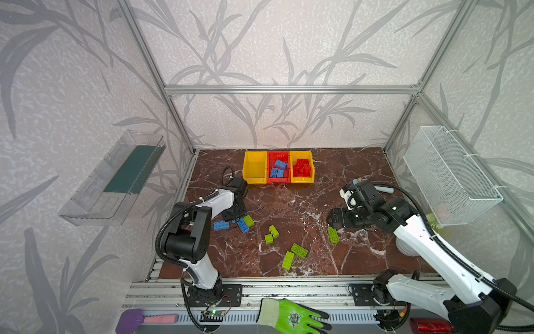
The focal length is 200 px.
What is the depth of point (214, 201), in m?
0.582
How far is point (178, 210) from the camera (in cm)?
50.1
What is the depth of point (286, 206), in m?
0.992
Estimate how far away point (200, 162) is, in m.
1.168
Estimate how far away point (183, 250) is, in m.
0.474
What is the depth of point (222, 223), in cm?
92.0
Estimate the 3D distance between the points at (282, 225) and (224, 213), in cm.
26.2
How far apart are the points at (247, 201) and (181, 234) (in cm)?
53.6
